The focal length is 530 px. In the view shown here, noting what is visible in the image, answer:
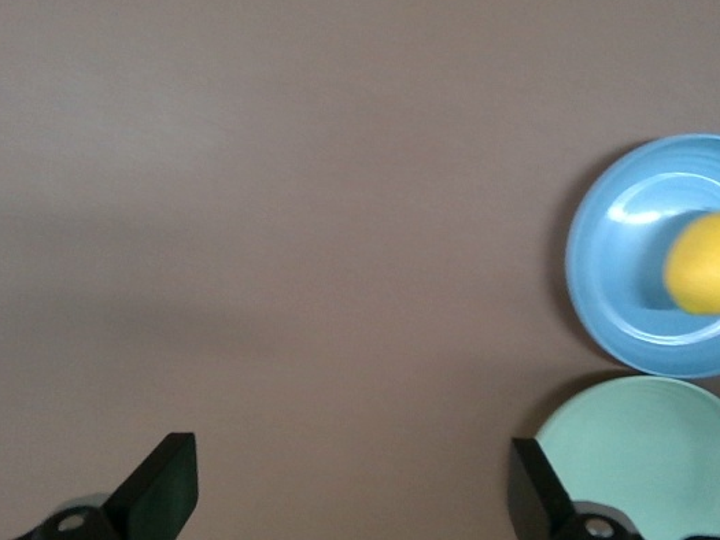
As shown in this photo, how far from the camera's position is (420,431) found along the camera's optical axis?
1.549ft

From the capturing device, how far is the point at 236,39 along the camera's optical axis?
439mm

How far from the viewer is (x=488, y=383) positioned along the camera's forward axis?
46.2cm

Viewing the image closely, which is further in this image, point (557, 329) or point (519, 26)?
point (557, 329)

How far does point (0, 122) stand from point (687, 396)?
627mm

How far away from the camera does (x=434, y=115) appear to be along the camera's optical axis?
0.44 meters

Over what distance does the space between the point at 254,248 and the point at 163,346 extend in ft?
0.39

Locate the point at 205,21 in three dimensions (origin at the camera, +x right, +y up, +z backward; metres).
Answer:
(-0.127, 0.205, -0.439)

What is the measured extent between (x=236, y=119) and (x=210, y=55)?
0.06 meters

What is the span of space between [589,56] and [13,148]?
1.608ft

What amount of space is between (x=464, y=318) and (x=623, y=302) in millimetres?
133

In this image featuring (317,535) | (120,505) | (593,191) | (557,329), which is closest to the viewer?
(120,505)

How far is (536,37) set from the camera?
0.42 meters

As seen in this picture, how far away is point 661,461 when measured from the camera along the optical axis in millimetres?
452

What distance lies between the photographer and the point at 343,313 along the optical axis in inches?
18.22

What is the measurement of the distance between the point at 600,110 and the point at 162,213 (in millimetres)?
378

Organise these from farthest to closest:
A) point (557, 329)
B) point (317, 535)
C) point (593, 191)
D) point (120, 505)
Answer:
point (317, 535) → point (557, 329) → point (593, 191) → point (120, 505)

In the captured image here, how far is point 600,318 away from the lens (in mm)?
431

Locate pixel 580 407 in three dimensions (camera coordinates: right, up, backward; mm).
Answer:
(188, -117, -442)

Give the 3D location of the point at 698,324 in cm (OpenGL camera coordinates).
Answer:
(28.4, -4.5, -43.0)

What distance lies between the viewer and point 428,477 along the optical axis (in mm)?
477

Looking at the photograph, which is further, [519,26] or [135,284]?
[135,284]

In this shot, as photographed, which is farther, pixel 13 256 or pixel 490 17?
pixel 13 256
